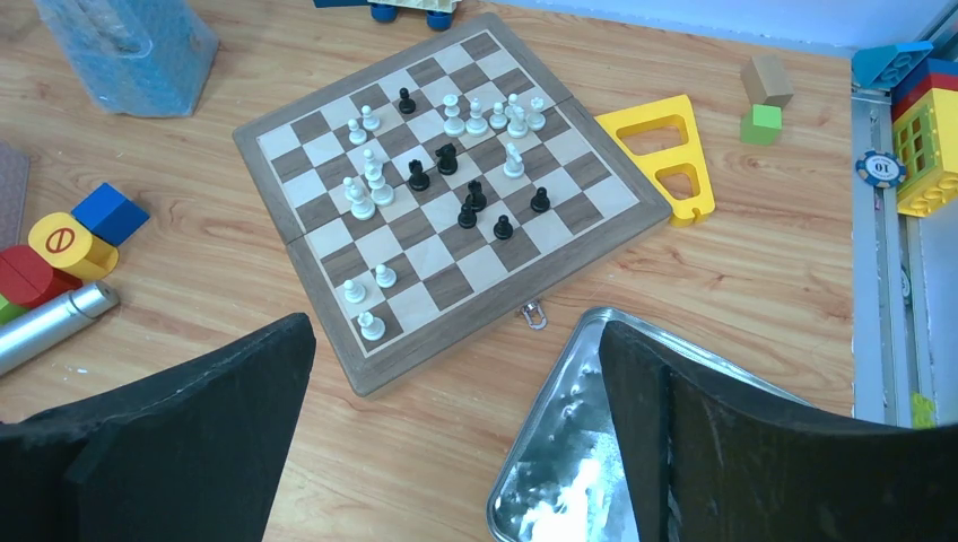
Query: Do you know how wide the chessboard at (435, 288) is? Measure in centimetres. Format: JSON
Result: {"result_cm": 28.7}
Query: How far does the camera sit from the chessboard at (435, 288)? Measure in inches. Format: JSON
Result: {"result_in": 14.8}
